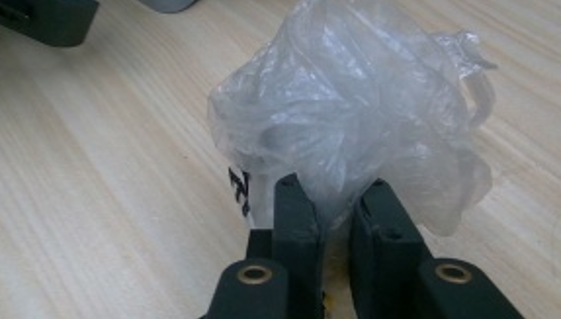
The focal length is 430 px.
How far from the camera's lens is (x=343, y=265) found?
3.89 inches

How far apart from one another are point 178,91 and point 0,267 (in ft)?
0.276

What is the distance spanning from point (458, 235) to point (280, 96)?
0.210 ft

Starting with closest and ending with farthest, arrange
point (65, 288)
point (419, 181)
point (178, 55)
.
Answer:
point (419, 181) < point (65, 288) < point (178, 55)

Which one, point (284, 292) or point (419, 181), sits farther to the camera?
point (419, 181)

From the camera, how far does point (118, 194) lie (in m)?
0.144

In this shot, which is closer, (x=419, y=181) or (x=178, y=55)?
(x=419, y=181)

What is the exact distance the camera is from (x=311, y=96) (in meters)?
0.103

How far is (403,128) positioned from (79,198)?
4.28 inches

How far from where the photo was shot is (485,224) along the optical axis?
12.9cm

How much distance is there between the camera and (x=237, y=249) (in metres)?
0.132

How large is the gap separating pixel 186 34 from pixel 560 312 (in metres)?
0.167

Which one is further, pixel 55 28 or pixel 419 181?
pixel 55 28

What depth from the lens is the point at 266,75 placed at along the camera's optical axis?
11.3cm

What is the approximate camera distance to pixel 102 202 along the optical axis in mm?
143

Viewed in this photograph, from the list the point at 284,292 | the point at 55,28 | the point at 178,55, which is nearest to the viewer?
the point at 284,292

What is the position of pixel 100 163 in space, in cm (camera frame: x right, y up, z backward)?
(-6.3, -0.2, -15.1)

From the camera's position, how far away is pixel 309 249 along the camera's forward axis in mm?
75

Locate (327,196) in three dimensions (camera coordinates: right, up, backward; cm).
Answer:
(1.0, -0.8, -9.4)

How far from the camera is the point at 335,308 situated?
101 millimetres

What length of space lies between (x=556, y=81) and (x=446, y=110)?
8.7cm

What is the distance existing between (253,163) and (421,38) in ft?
0.189

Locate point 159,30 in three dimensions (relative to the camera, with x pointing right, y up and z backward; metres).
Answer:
(-0.052, 0.055, -0.185)
